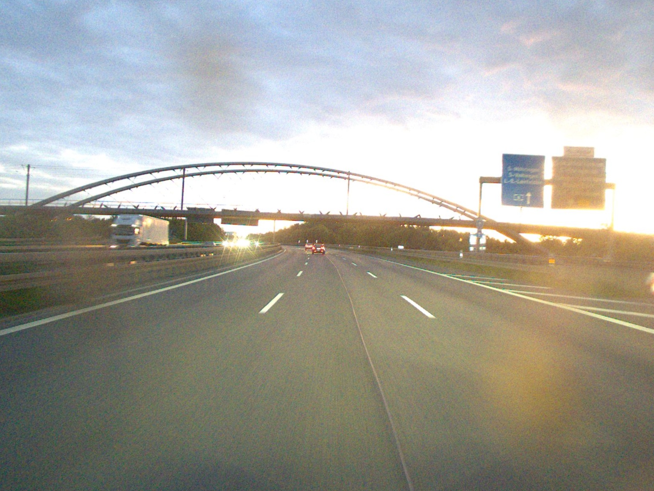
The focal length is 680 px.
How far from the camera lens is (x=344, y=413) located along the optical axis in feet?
20.3

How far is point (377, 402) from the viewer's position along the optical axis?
6.77 metres

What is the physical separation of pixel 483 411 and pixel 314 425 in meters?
1.62

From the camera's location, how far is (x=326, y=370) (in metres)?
8.41

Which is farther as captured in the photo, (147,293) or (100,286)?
(100,286)

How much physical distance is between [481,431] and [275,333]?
21.5ft

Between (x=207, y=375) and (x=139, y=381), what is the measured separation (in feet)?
2.62

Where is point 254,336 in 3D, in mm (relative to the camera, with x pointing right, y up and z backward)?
(-1224, -1461, -11571)

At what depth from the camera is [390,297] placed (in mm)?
19972

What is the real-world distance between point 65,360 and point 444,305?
1039 cm

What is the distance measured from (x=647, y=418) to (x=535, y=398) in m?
1.10

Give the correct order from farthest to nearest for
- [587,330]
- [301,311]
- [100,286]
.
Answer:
[100,286] → [301,311] → [587,330]

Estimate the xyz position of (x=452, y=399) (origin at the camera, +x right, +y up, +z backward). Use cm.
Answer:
(125, -147, -679)

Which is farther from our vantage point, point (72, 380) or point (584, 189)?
point (584, 189)

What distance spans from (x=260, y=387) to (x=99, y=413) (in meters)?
1.77

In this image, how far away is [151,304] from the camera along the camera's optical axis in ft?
56.9

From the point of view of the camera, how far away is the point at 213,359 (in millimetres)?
9277

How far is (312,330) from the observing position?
485 inches

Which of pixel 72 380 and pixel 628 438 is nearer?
pixel 628 438

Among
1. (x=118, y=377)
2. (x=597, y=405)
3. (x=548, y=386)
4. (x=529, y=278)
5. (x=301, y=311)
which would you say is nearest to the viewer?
(x=597, y=405)

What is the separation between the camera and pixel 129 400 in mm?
6793

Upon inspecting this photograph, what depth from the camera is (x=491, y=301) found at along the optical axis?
61.4ft

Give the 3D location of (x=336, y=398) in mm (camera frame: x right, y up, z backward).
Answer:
(94, -1470, -6906)
